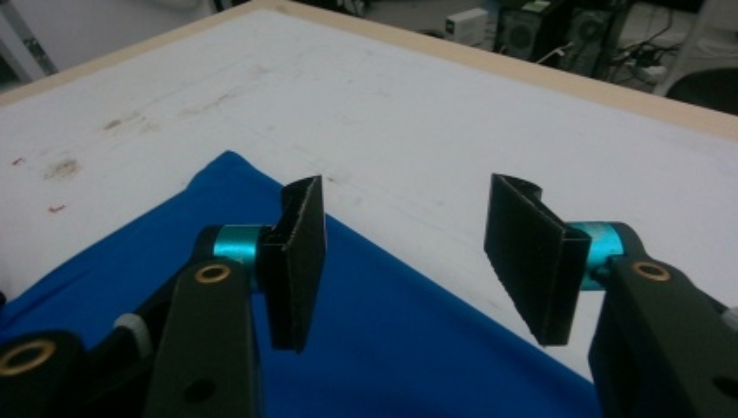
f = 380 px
Prompt: Say the depth of the point at x=21, y=49. Use a full sentence.
Response: The z-distance from the camera to the point at x=21, y=49 is 129.4 cm.

Prompt: Tell me the distance from the viewpoint to the point at x=143, y=256. Use a full sentence.
Response: The point at x=143, y=256 has a depth from the camera of 23.4 cm.

Prompt: If I'm looking through this camera, how far away is the point at x=18, y=176? Use a full sentence.
Response: Seen from the camera, the point at x=18, y=176 lies at a depth of 31.5 cm.

Prompt: In this image, which is closer: the point at x=138, y=349 or the point at x=354, y=330? Use a full sentence.
Response: Out of the point at x=138, y=349 and the point at x=354, y=330, closest to the camera is the point at x=138, y=349.

Prompt: Not the pixel distance, the real one: how far is the point at x=354, y=330 from the point at x=519, y=377? Use a full sentence.
Response: From the point at x=354, y=330 to the point at x=519, y=377 it is 8.0 cm.

Prompt: Are the camera and the point at x=519, y=377 separated by more than 13 cm?
Response: Yes.

